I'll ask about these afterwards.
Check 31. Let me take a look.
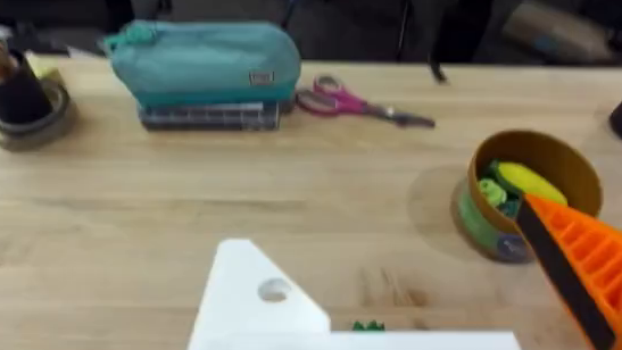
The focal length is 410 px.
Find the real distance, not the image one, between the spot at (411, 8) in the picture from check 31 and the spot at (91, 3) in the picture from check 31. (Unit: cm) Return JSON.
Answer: {"estimate_cm": 168}
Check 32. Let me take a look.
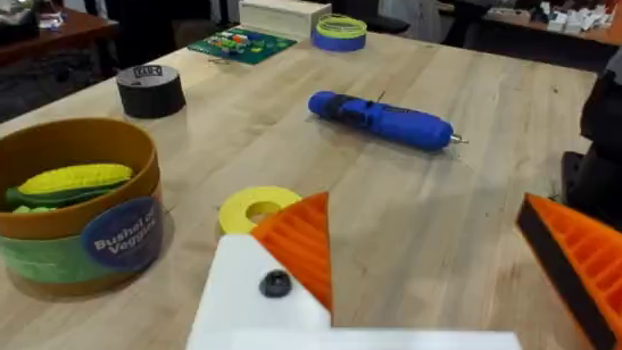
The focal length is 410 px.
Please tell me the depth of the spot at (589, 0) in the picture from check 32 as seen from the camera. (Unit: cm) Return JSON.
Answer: {"estimate_cm": 154}
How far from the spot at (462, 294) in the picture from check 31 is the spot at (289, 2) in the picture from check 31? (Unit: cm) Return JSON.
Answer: {"estimate_cm": 209}
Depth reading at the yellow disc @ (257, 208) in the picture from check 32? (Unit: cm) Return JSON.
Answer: {"estimate_cm": 43}
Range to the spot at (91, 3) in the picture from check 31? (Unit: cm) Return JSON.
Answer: {"estimate_cm": 123}
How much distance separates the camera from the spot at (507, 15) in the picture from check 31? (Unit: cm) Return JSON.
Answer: {"estimate_cm": 235}
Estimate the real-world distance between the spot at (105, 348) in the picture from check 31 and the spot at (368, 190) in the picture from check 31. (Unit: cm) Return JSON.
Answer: {"estimate_cm": 35}
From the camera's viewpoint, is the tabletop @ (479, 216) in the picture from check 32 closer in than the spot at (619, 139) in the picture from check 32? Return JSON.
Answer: {"estimate": false}
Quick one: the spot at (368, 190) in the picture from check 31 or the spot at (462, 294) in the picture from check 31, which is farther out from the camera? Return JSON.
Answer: {"estimate": "spot at (368, 190) in the picture from check 31"}
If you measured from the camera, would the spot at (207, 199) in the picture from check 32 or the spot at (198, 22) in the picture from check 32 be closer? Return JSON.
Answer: {"estimate": "spot at (207, 199) in the picture from check 32"}
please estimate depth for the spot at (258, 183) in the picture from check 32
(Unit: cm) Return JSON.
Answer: {"estimate_cm": 48}
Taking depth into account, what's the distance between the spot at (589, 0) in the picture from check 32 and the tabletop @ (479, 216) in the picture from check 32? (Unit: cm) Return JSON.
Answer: {"estimate_cm": 157}
